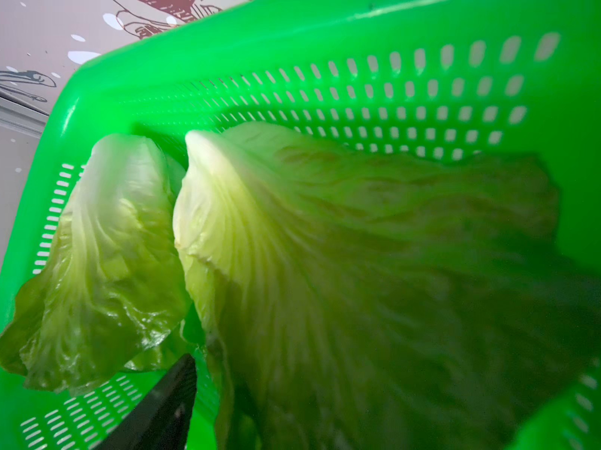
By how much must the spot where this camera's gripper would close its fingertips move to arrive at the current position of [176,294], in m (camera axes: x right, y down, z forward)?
(-0.067, -0.011, 0.050)

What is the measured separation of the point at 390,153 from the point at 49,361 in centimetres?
19.4

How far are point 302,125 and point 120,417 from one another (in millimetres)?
248

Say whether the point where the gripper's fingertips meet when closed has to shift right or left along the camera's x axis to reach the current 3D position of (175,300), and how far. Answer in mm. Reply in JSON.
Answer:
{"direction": "left", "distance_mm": 67}

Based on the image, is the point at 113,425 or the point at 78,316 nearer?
the point at 78,316

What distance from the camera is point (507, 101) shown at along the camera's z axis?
8.1 cm

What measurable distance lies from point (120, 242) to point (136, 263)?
0.058 ft

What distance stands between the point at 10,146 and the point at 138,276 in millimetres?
554

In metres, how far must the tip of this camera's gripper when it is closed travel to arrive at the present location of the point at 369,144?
0.09

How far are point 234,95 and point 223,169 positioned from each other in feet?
0.14

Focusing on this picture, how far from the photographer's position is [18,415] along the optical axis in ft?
0.56

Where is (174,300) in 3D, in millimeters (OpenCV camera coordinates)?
(-74, 41, 143)

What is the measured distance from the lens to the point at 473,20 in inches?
2.68

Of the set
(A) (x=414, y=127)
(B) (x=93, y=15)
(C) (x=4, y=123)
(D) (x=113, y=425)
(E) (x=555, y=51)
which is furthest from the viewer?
(C) (x=4, y=123)

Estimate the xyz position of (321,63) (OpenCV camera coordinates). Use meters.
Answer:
(0.007, -0.055, 0.093)

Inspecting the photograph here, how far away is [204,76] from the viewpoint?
123 mm

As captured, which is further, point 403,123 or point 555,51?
point 403,123

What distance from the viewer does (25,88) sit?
0.38 meters

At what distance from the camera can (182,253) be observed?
114 millimetres

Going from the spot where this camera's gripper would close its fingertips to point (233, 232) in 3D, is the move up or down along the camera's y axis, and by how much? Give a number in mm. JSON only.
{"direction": "up", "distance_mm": 47}

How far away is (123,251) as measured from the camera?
143 mm

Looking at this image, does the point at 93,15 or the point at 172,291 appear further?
the point at 93,15

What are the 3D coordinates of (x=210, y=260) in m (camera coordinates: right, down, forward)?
(-0.037, 0.013, 0.100)

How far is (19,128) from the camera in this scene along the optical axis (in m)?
0.43

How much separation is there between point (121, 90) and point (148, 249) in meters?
0.11

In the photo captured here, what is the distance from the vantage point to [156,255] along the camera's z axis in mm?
148

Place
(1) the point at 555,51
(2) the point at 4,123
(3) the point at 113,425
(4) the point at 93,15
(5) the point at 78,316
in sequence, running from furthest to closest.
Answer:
(2) the point at 4,123 → (4) the point at 93,15 → (3) the point at 113,425 → (5) the point at 78,316 → (1) the point at 555,51
